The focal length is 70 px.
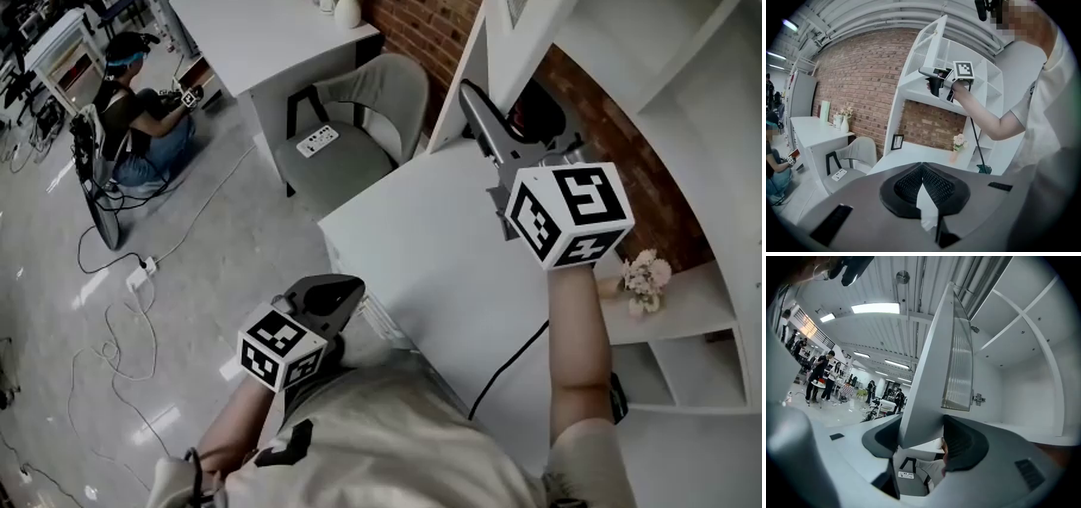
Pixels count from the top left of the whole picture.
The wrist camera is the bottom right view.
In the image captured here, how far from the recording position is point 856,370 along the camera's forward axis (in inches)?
172.06

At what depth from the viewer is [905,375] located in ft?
14.901

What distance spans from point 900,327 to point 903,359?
1503 millimetres

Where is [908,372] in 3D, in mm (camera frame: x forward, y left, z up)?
(4329, 942, 473)

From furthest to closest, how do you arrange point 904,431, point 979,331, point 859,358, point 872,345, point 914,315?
point 859,358 → point 872,345 → point 914,315 → point 979,331 → point 904,431

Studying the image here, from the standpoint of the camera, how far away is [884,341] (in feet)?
7.970

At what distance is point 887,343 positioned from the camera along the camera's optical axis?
2521 mm

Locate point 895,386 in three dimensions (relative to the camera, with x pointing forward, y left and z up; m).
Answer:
(4.846, 1.873, -0.424)

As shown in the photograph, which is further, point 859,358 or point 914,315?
point 859,358

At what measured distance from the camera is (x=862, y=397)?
3976mm

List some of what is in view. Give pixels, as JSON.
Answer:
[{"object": "chair", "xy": [931, 469]}, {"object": "open cabinet door", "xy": [935, 369]}]

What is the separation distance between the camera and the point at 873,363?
4183mm

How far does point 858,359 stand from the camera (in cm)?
386.6

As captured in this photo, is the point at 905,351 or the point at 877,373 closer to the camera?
the point at 905,351

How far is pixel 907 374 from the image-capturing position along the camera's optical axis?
4.448 meters

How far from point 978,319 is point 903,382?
4.777m

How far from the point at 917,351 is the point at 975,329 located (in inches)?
97.98

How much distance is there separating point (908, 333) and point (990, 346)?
2.170 meters
